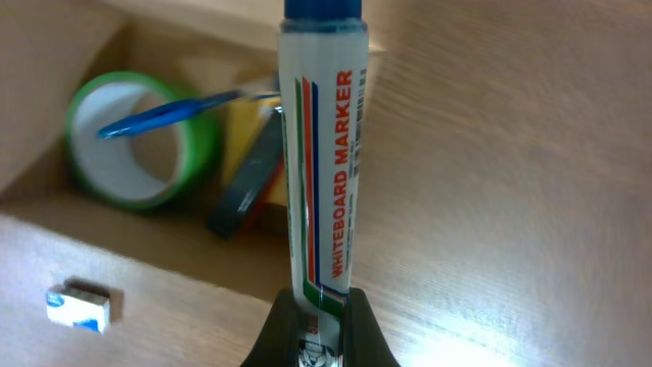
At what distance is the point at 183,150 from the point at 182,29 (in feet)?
0.328

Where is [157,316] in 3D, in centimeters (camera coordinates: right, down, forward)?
(-15.4, 12.4, 30.5)

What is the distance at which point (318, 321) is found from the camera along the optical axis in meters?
0.081

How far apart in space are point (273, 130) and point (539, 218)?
20.4 centimetres

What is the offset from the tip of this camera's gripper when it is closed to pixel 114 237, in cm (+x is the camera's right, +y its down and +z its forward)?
(-12.2, -0.3, 9.8)

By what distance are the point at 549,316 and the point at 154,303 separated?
1.104 ft

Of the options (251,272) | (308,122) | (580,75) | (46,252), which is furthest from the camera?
(46,252)

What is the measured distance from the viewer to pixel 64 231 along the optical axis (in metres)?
0.182

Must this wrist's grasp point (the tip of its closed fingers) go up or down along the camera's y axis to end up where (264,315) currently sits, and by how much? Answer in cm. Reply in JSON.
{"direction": "down", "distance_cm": 8.2}

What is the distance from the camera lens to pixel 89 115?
8.87 inches

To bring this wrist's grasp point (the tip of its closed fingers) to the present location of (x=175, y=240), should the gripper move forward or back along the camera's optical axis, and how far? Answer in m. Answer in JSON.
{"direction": "forward", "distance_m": 0.114}

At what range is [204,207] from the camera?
0.263 metres

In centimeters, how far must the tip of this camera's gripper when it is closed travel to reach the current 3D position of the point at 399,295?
19.4

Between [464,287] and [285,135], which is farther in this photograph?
[464,287]

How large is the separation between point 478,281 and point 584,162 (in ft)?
0.377

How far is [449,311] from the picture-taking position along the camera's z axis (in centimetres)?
26.7

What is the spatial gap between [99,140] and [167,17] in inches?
4.06

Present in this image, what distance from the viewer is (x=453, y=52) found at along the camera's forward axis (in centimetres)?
22.7

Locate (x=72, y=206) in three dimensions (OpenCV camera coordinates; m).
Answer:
(-0.161, 0.015, 0.211)

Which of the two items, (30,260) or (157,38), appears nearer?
(157,38)

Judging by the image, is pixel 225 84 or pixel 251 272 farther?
pixel 225 84

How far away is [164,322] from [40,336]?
0.457ft

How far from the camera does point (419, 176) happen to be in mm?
248

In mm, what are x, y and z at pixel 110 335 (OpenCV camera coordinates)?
(-206, 148, 316)

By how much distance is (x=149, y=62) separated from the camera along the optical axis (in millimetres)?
253

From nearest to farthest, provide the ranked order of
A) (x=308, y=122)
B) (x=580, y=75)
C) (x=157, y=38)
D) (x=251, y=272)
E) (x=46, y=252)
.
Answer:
(x=308, y=122) → (x=251, y=272) → (x=580, y=75) → (x=157, y=38) → (x=46, y=252)

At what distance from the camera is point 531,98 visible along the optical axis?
0.227 meters
